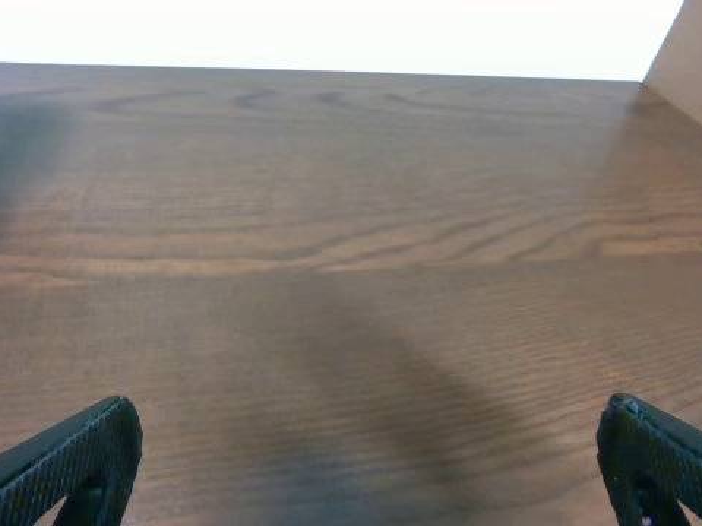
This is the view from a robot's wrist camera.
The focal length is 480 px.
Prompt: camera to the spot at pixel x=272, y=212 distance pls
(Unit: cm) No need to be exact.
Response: 37

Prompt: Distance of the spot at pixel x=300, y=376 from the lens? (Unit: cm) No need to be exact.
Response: 27

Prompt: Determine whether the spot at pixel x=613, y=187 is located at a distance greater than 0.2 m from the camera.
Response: yes

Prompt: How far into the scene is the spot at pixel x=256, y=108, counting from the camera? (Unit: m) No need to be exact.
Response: 0.49

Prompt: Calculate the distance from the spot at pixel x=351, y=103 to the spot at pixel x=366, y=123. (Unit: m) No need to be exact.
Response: 0.05

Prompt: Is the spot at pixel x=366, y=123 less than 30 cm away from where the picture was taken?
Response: no

